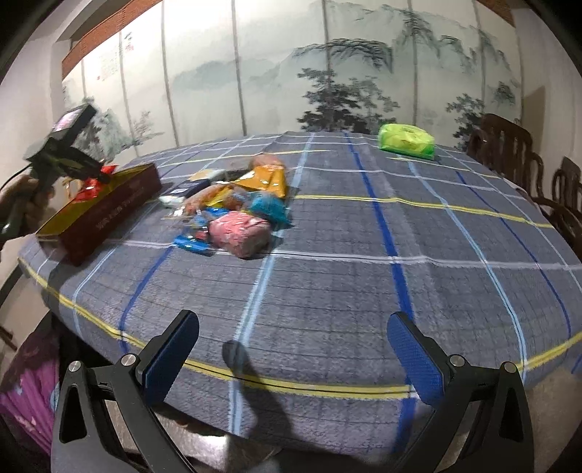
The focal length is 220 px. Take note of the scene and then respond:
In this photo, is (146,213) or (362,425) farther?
(146,213)

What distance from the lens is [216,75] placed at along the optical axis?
956 millimetres

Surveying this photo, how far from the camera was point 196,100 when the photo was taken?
106.1 cm

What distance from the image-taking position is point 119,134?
4.118ft

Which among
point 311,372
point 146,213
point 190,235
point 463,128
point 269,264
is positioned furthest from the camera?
point 463,128

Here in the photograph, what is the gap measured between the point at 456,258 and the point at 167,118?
1.642 m

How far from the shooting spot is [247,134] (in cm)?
118.2

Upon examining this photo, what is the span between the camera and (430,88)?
84.3cm

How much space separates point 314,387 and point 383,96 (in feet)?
4.267

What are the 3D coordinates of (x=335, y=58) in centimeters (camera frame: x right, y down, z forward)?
(22.3, -96.2, 82.5)

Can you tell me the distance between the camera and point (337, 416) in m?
0.089

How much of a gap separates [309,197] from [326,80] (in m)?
1.033

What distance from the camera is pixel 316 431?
3.31 inches

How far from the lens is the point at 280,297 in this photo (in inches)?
6.04

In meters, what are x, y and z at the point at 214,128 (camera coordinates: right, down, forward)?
(-0.473, -0.720, 1.177)

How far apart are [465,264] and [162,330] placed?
25.6 centimetres

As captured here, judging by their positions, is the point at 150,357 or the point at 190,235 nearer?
the point at 150,357
